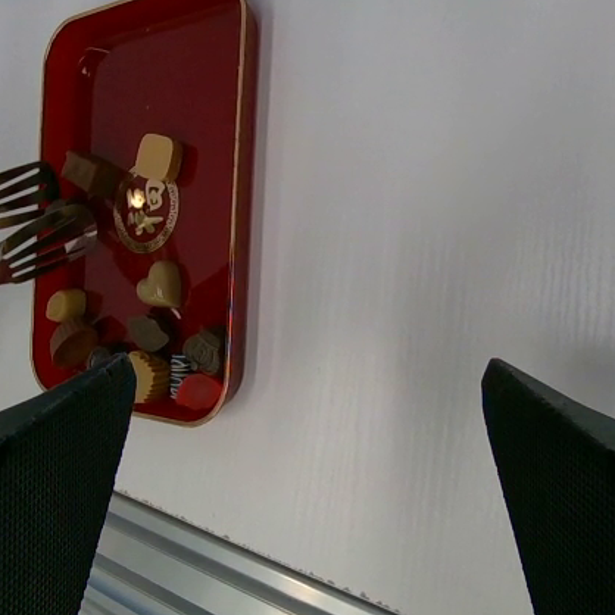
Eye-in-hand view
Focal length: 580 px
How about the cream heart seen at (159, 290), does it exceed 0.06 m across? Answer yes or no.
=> No.
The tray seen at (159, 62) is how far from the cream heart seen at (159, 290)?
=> It's about 13.9 cm.
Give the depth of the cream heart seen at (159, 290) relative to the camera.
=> Roughly 32.3 cm.
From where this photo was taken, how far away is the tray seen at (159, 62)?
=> About 34.4 cm from the camera.
